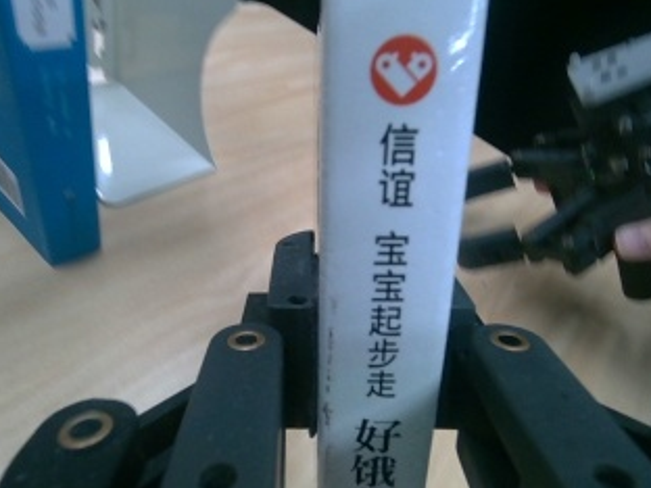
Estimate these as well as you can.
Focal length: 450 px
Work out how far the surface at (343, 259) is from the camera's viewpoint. 66 mm
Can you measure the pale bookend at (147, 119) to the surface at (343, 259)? 324 mm
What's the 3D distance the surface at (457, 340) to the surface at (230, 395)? 40 mm
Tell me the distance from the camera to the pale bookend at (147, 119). 341 mm
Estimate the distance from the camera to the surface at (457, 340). 79 mm
